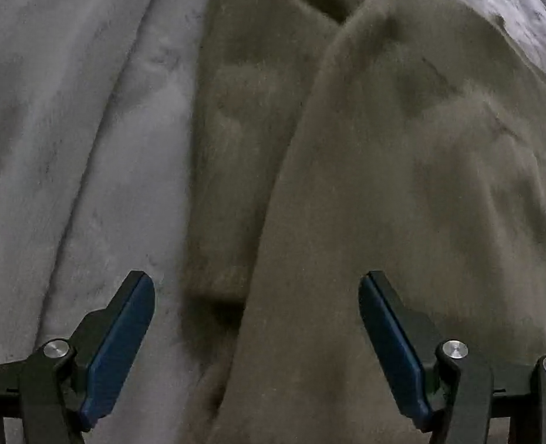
How far away does the bedcover near <159, 16> sit from the point where this was shot? A rough figure will do. -> 5 inches, roughly.
Who's farther from the camera here, the surface at <509, 320> or the surface at <35, 153>? -> The surface at <509, 320>, it's more distant.
What's farther from the viewpoint: the sweater near <400, 145> or the surface at <286, 438>? -> The sweater near <400, 145>, it's more distant.
Calculate the distance from the sweater near <400, 145> to the bedcover near <159, 16>. A rough figure will do. -> Roughly 5 inches.
Camera-to-surface at <93, 114> range? A rough figure will do. -> Its depth is about 5 inches.
Judging from the image, how far is the surface at <126, 57> from the surface at <35, 153>? A rough figure will do. -> Around 2 inches.
From where the camera sits, does the surface at <52, 203> lie nearer than the surface at <181, 138>? -> Yes.
